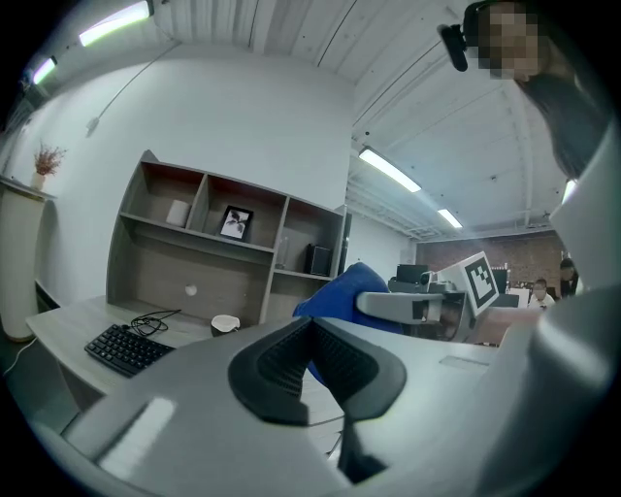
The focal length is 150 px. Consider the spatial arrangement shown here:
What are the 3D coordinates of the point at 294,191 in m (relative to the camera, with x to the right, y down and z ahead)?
(-0.078, -0.276, 0.704)

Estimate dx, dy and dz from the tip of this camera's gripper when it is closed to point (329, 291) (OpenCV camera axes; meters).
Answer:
(0.015, 0.001, 0.060)

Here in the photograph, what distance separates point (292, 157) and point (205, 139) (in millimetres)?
479

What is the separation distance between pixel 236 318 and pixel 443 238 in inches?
227.75

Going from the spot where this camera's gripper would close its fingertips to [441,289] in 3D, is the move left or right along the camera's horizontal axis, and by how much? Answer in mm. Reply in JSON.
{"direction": "right", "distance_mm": 155}

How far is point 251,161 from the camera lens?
0.635 m

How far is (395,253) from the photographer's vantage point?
4499 millimetres

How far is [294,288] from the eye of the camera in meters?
0.657

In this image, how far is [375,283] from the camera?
17.8 centimetres

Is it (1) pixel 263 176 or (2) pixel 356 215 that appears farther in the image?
(2) pixel 356 215

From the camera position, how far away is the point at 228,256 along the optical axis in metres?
0.545

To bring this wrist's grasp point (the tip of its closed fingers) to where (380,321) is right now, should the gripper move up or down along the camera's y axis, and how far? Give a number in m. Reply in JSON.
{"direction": "down", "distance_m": 0.033}

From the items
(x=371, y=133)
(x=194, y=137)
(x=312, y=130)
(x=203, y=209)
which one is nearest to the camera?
(x=203, y=209)

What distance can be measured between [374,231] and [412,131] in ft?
9.990

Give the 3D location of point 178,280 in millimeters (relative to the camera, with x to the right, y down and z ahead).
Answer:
(-542, 138, 472)

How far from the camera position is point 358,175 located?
104.46 inches

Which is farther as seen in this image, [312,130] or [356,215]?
[356,215]

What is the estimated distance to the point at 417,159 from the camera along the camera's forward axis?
1813 millimetres

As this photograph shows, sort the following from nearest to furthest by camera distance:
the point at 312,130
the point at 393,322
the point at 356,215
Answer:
the point at 393,322 → the point at 312,130 → the point at 356,215

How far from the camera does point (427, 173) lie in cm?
199.9

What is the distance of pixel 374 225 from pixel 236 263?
432.6cm

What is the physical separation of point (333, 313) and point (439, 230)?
5510 mm

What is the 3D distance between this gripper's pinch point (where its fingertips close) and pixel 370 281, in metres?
0.100

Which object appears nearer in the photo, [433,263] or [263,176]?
[263,176]

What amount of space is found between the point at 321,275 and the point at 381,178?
9.097 ft

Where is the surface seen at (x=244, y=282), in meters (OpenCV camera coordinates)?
(-0.278, 0.154, 0.577)

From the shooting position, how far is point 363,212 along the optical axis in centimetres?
376.5
